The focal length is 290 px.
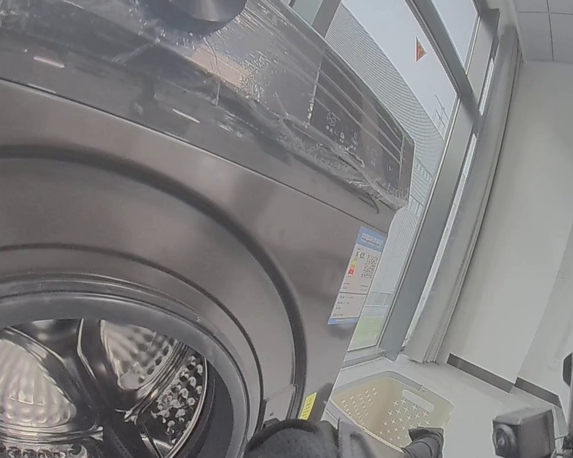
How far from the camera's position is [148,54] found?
0.14m

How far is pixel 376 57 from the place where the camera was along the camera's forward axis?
123.4cm

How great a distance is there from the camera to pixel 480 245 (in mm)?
2023

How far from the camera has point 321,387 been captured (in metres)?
0.33

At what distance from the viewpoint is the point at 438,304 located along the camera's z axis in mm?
1876

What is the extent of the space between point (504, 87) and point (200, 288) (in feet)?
8.81

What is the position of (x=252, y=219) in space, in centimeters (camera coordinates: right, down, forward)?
(-2.4, -0.7, 21.0)

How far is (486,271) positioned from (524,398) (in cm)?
109.2

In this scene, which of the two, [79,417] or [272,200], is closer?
[272,200]

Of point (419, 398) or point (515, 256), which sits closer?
point (419, 398)

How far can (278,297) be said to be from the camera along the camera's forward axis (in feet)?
0.83

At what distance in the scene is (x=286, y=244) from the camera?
23.8cm

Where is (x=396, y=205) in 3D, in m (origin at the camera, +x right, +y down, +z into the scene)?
(0.125, -0.030, 0.325)

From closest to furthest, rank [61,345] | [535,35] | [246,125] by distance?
[246,125], [61,345], [535,35]

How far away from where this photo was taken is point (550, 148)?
1769 millimetres

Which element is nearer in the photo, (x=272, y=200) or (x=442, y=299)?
(x=272, y=200)

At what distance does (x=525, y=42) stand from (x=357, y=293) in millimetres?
3037

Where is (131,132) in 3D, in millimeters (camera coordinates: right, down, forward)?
(-81, -52, 145)

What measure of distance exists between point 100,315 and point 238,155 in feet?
0.42

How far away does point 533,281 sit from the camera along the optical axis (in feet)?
5.62

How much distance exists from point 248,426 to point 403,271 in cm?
188.1

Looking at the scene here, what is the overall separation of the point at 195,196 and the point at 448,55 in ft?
6.73

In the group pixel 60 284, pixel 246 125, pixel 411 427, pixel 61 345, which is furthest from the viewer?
pixel 411 427
